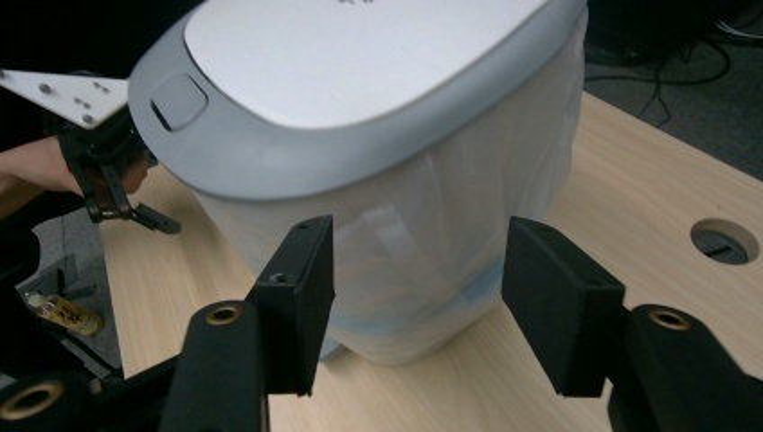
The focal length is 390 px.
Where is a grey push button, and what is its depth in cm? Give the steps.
Position in the image: (179, 101)
Endpoints: (159, 117), (196, 86)
Span in the image = sqrt((196 - 159)^2 + (117 - 86)^2) = 48 px
Physical span ≈ 2.0 cm
Distance from the camera = focal length * physical span / span in the image = 390 * 2.0 / 48 = 16.2 cm
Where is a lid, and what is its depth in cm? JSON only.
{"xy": [292, 94], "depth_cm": 14.7}
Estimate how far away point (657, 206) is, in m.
0.37
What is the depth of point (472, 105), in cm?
13.8
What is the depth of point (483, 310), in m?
0.28
